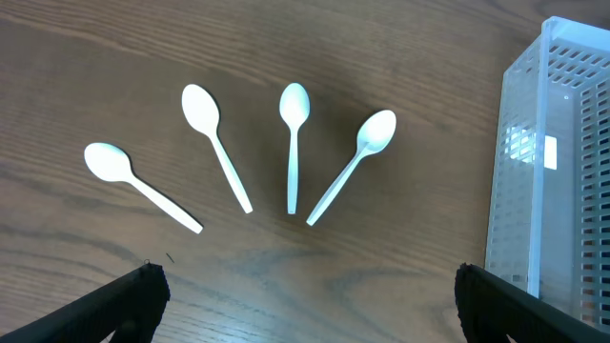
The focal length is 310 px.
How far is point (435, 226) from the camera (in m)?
0.357
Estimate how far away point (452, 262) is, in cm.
34.7
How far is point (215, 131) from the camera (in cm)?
36.6
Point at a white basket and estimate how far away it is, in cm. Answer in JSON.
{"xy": [549, 212], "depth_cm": 37.0}
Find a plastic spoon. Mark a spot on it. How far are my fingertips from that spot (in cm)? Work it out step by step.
Where the fingertips would meet: pixel (304, 281), depth ~ 9.5 cm
Plastic spoon: pixel (200, 108), depth ~ 36.5 cm
Ahead = object depth - fingertip depth = 36.5 - 9.5 = 27.0 cm
Right of the fingertips ~ -12.5 cm
Down from the fingertips ~ -10.9 cm
Distance = sqrt(ahead**2 + right**2 + down**2) = sqrt(27.0**2 + (-12.5)**2 + (-10.9)**2) = 31.7 cm
